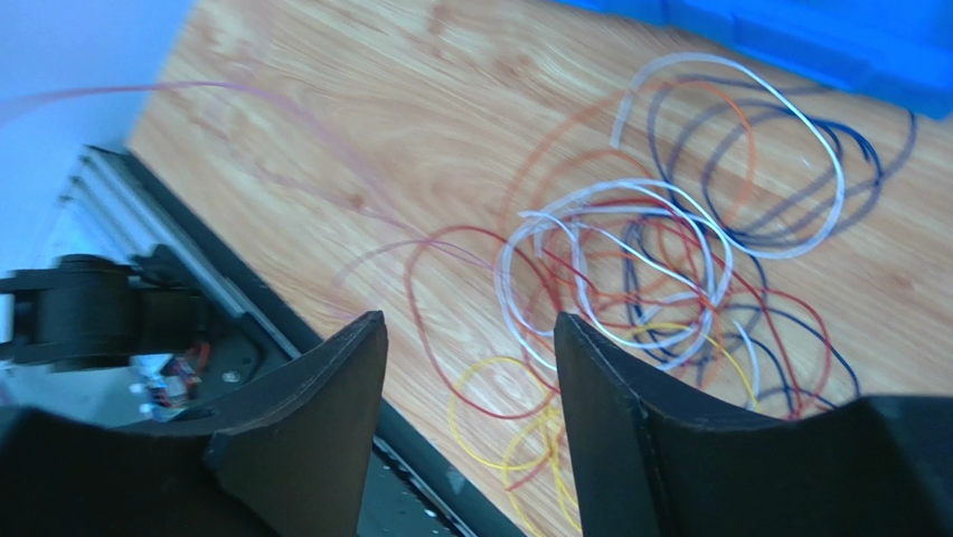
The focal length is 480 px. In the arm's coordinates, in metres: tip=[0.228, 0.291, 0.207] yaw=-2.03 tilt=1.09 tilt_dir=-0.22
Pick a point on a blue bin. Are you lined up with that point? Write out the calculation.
Blue bin: at (868, 45)
Going straight down, the gripper lands at: (593, 331)
Gap right in the image ≈ 0.148 m
Gap up in the image ≈ 0.132 m
Image right, in the arm's axes = (cos(yaw), sin(yaw)) = (cos(-2.03), sin(-2.03)) = (-0.443, -0.896)
Image up, in the arm's axes = (-sin(yaw), cos(yaw)) = (0.896, -0.443)
Move = gap right · image right + gap up · image up = 0.148 · (-0.443, -0.896) + 0.132 · (0.896, -0.443) = (0.053, -0.191) m
Target = tip + move = (0.228, 0.291) + (0.053, -0.191) = (0.281, 0.100) m
Distance to move = √(0.053² + (-0.191)²) = 0.198 m
Lined up (within 0.02 m)? 0.198 ≥ 0.02, so no
